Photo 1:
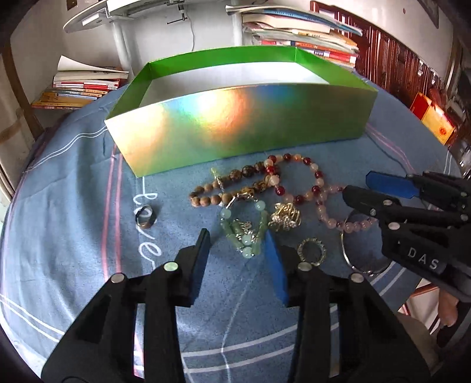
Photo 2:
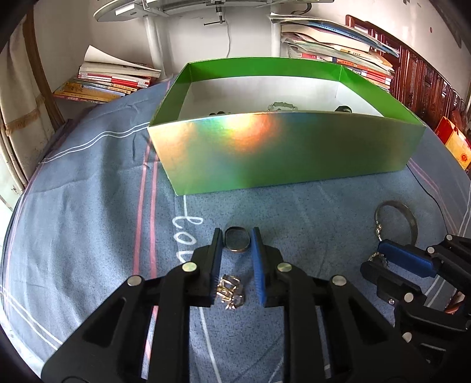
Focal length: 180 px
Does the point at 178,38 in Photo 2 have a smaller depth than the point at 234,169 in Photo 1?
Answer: No
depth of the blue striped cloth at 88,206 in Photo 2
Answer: Around 0.153 meters
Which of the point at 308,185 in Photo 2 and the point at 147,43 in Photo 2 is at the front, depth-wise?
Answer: The point at 308,185 in Photo 2
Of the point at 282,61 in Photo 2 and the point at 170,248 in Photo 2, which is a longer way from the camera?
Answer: The point at 282,61 in Photo 2
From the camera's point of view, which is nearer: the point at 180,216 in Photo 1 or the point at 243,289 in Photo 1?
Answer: The point at 243,289 in Photo 1
